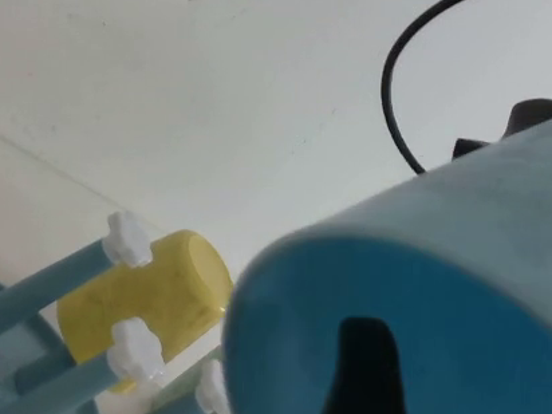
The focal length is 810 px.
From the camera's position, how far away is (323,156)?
0.79 m

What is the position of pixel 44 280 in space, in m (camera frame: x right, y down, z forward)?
(-0.127, 0.041, 0.448)

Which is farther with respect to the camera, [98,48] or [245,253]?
[245,253]

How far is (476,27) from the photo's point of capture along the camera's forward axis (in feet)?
2.29

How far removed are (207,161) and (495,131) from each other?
0.30 m

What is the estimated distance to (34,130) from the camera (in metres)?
0.65

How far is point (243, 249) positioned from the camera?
0.88 m

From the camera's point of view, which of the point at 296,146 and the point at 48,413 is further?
the point at 296,146

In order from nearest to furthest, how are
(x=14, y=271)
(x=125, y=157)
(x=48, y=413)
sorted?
(x=48, y=413), (x=14, y=271), (x=125, y=157)

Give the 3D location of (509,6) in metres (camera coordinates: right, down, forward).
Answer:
(0.199, -0.172, 0.691)

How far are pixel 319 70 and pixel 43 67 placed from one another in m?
0.23

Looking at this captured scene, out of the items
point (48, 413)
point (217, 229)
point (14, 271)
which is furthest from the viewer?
point (217, 229)

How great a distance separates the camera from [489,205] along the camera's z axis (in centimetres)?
12.3

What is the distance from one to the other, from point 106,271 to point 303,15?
0.29 meters

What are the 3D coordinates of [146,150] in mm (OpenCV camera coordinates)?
(-114, -50, 709)

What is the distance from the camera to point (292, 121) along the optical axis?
736 millimetres

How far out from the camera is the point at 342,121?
756 millimetres

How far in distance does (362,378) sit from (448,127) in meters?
0.74

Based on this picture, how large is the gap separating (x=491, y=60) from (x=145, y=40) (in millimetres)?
324

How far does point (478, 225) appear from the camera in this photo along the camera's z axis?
0.12 m

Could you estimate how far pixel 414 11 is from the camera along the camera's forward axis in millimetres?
667

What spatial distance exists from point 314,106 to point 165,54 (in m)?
0.16
